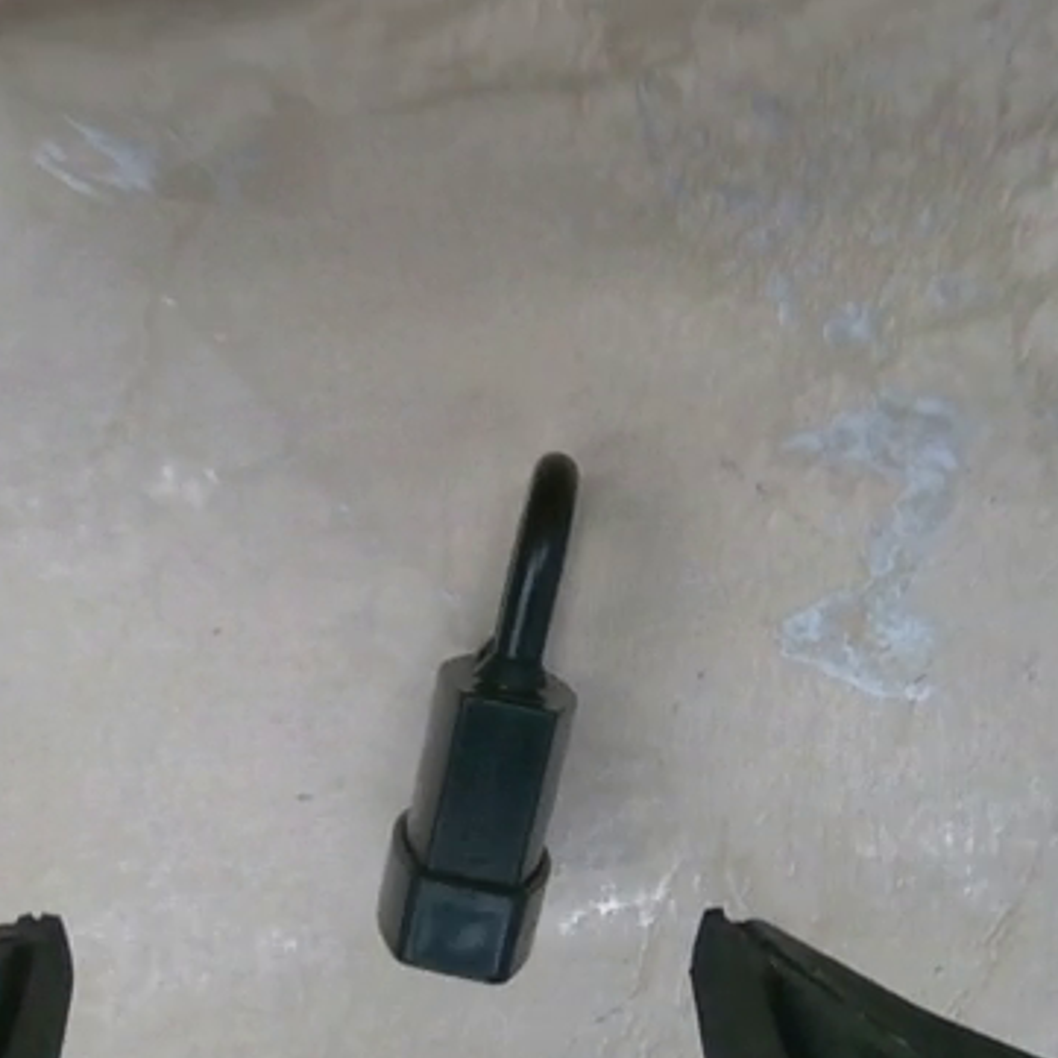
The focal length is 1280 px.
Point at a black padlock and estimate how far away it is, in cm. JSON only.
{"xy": [467, 860], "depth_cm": 21.0}
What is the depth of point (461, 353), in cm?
24.4
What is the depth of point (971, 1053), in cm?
9.7
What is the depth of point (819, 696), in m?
0.25
